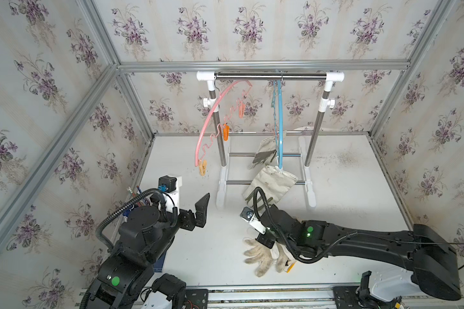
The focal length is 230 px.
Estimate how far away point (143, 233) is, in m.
0.434
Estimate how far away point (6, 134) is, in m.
0.548
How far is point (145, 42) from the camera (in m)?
0.909
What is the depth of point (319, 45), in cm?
94.1
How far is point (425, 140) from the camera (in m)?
0.922
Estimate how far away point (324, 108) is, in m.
0.784
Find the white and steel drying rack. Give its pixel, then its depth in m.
(210, 78), 0.702 m
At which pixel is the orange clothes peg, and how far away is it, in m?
(226, 132), 0.872 m
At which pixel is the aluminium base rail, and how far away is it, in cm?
(292, 299), 76.5 cm
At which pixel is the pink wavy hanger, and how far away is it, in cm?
(197, 143), 72.5 cm
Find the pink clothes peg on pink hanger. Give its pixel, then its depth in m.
(241, 107), 0.926 m
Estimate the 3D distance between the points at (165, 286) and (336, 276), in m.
0.553
